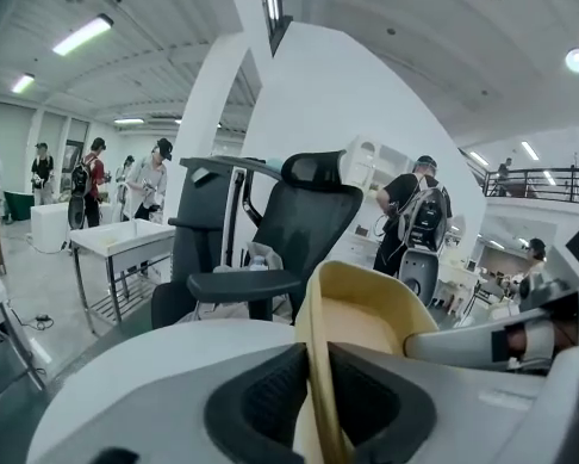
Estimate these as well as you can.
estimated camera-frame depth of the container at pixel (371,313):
0.15 m
